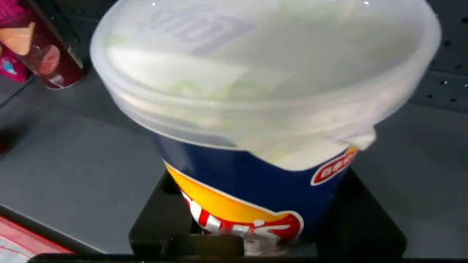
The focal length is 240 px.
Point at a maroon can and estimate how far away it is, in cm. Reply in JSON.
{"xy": [30, 36], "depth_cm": 30.4}
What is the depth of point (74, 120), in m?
0.340
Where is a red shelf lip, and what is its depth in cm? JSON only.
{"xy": [33, 245], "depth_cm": 25.0}
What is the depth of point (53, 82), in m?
0.355
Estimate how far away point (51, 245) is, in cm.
24.3
